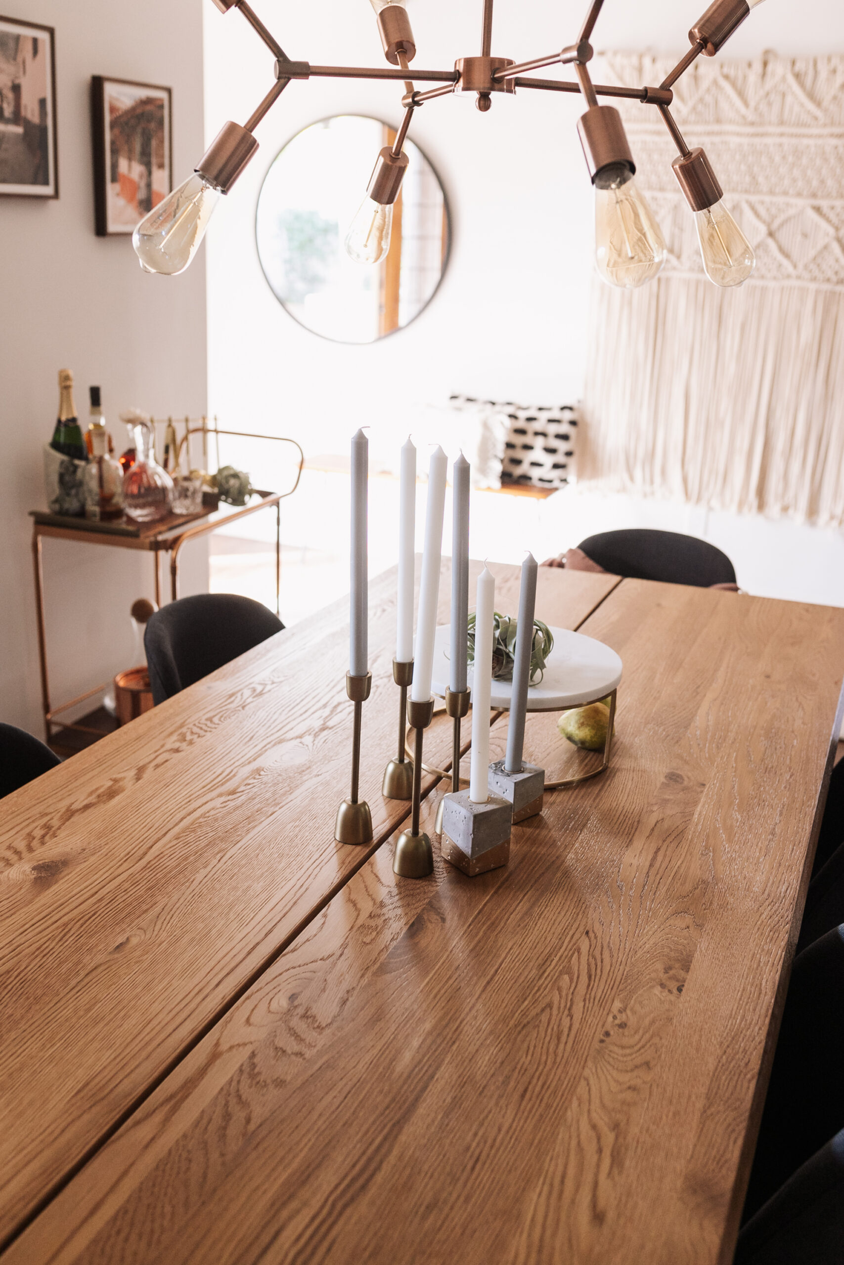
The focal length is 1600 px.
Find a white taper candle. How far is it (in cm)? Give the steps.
Pixel: (430, 577)
Opposite edges: (420, 701), (438, 448)
Apparent span = √((438 − 420)² + (701 − 448)²) = 254 px
Physical span ≈ 27.2 cm
Depth = focal length × physical span / apparent span = 1600 × 27.2 / 254 = 171.3 cm
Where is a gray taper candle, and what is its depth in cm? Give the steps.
Pixel: (360, 557)
Opposite edges: (357, 676), (360, 430)
Apparent span = √((360 − 357)² + (676 − 430)²) = 246 px
Physical span ≈ 25.9 cm
Depth = focal length × physical span / apparent span = 1600 × 25.9 / 246 = 168.5 cm
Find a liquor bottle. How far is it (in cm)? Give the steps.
Pixel: (67, 421)
Opposite edges: (62, 369), (75, 459)
Apparent span = √((75 − 62)² + (459 − 369)²) = 91 px
Physical span ≈ 18.4 cm
Depth = focal length × physical span / apparent span = 1600 × 18.4 / 91 = 323.5 cm
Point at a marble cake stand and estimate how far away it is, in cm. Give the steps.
Pixel: (555, 687)
Opposite edges: (434, 659), (614, 697)
Apparent span = √((614 − 434)² + (697 − 659)²) = 184 px
Physical span ≈ 24.2 cm
Depth = focal length × physical span / apparent span = 1600 × 24.2 / 184 = 210.4 cm
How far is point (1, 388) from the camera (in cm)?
313.4
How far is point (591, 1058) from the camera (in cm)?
153.8
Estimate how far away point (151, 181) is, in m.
3.51
